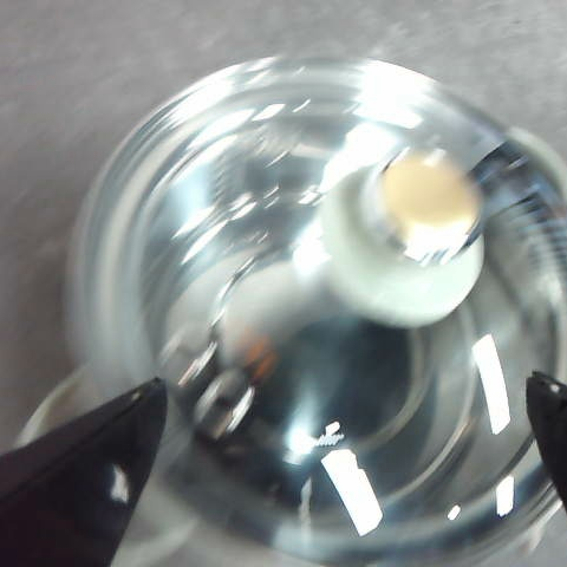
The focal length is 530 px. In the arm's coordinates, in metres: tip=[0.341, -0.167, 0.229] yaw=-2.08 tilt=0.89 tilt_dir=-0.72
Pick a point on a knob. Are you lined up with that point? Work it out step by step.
Knob: pixel (410, 236)
Where the gripper would land, going straight down: (257, 505)
Error right in the image ~ 0.028 m
Error up in the image ~ 0.064 m
Image right, in the arm's axes = (cos(yaw), sin(yaw)) = (cos(-2.08), sin(-2.08)) = (-0.487, -0.873)
Image up, in the arm's axes = (-sin(yaw), cos(yaw)) = (0.873, -0.487)
Move = error right * image right + error up * image up = 0.028 * (-0.487, -0.873) + 0.064 * (0.873, -0.487) = (0.042, -0.056) m
New position = tip + move = (0.341, -0.167) + (0.042, -0.056) = (0.383, -0.223) m
Length of the move = sqrt(0.042**2 + (-0.056)**2) = 0.070 m
Lined up (within 0.02 m)? 0.070 >= 0.02, so no
